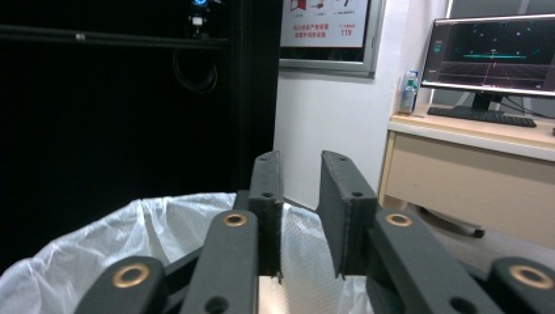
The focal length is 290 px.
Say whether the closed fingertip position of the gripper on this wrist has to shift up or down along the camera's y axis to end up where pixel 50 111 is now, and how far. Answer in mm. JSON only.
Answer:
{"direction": "up", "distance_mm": 163}

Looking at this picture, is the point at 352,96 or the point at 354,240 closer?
the point at 354,240

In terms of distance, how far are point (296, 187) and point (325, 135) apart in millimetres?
424

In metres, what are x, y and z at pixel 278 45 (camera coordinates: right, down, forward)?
(0.006, -0.524, 1.331)

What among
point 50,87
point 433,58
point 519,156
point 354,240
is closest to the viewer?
point 354,240

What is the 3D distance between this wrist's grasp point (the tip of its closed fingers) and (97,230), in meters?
0.192

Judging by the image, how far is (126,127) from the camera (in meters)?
1.196

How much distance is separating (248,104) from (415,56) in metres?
0.871

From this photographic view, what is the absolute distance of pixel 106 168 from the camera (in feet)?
3.862

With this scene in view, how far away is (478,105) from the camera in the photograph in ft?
4.927

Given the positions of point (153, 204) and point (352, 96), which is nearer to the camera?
point (153, 204)

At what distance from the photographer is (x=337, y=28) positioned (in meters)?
1.364

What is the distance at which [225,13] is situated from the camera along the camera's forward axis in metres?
1.364

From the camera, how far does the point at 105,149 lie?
1153mm

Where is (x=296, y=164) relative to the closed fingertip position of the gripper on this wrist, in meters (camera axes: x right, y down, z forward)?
(0.113, 0.039, 1.653)

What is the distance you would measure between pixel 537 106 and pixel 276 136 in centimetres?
143.0

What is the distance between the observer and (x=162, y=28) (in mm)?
1190

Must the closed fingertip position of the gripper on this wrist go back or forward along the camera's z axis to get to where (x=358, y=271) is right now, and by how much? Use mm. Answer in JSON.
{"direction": "back", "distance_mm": 29}

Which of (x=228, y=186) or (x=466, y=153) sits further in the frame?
(x=228, y=186)

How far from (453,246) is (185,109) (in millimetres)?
1637

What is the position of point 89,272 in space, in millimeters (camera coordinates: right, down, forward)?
(-139, 86, 210)

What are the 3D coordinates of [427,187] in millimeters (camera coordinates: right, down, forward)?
(711, 146, 1338)

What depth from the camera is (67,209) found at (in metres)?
1.103

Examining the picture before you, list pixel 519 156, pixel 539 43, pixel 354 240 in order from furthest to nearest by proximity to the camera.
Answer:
pixel 539 43 → pixel 519 156 → pixel 354 240

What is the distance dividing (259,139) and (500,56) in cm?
122.4

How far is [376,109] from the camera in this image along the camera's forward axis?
1366mm

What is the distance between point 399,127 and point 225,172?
0.967 meters
